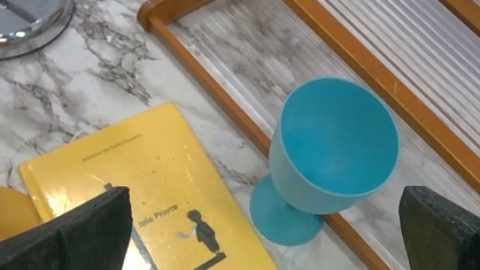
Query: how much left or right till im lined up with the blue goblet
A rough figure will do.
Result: 5 centimeters right
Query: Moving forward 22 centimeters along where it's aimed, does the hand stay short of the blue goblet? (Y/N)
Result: N
